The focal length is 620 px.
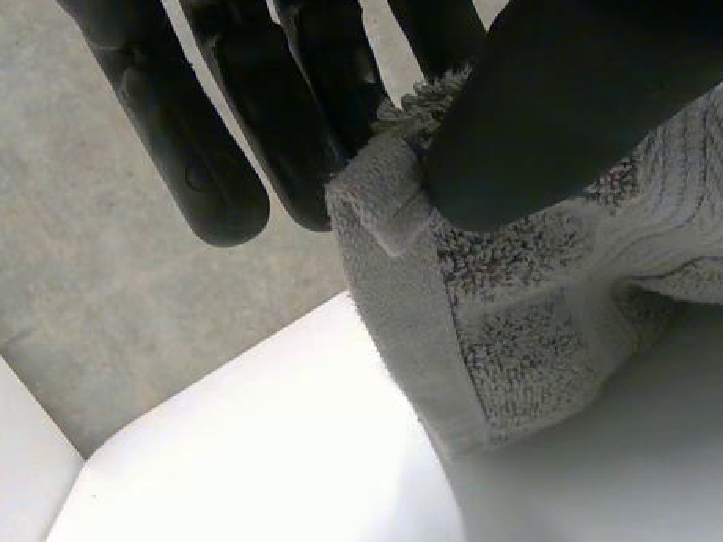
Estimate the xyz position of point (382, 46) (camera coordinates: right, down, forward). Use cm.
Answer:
(2.3, -23.7, 63.7)

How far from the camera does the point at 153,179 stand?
62.5 cm

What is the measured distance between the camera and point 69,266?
24.78 inches

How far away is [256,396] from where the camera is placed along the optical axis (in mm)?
556

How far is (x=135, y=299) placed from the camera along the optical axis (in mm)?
647

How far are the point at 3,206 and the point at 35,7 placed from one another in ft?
0.627

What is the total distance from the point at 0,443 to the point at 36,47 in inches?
14.10

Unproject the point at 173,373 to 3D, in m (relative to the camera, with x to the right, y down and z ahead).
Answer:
(-0.198, 0.107, 0.670)

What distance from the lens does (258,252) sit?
2.163 ft

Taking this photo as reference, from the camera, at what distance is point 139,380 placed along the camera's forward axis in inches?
26.19

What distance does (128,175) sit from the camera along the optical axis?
2.035ft

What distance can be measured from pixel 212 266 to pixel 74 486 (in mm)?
239

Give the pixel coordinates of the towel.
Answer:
(566, 310)

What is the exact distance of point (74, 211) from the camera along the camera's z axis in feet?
2.031

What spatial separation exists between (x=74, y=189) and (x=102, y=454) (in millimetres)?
262
